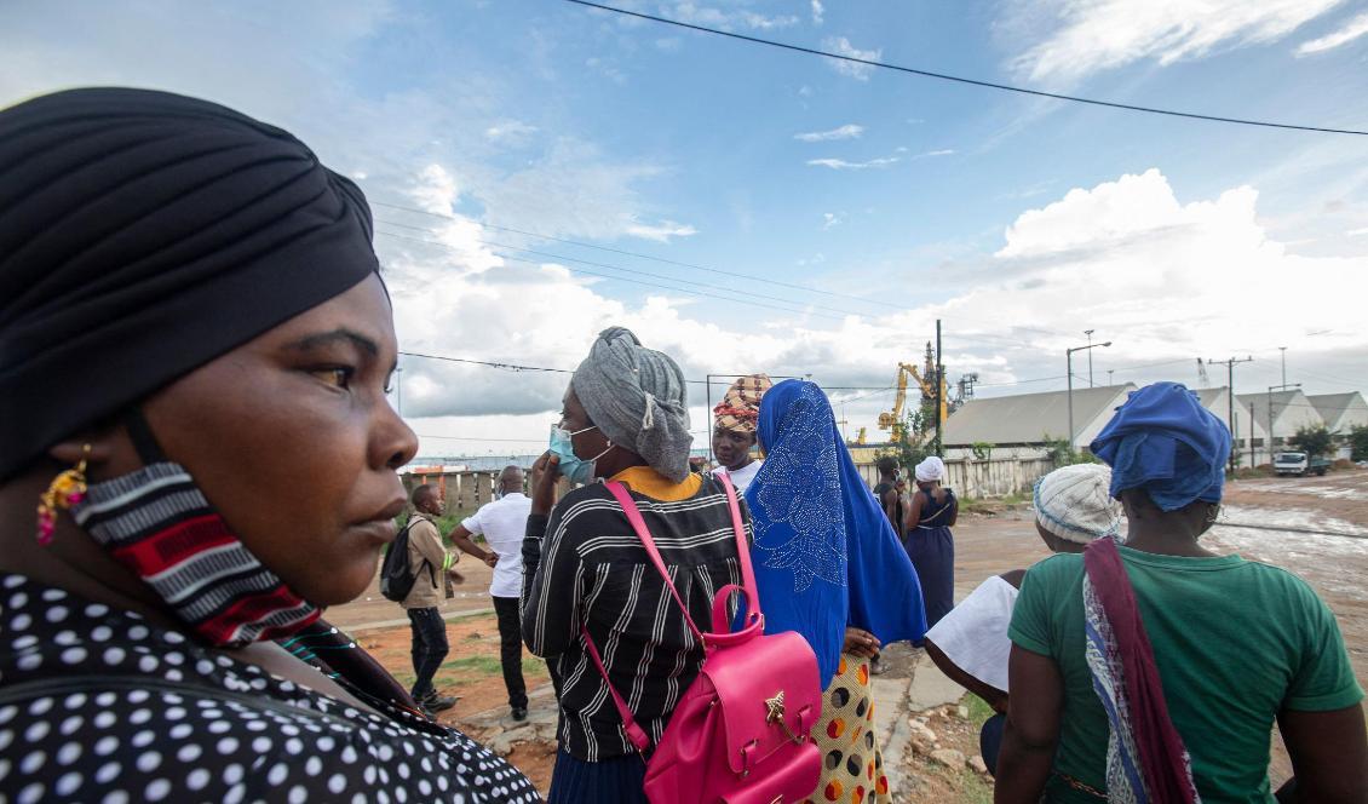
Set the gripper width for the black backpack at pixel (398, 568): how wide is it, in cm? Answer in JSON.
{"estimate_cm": 25.5}

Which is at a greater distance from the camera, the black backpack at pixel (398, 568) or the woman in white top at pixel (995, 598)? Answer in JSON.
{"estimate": "black backpack"}

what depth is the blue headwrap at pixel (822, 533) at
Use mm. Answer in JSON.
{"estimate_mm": 2045}

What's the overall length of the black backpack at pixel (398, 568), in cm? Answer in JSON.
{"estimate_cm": 43.6}

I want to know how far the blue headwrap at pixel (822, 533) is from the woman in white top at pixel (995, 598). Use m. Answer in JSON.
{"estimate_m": 0.440}

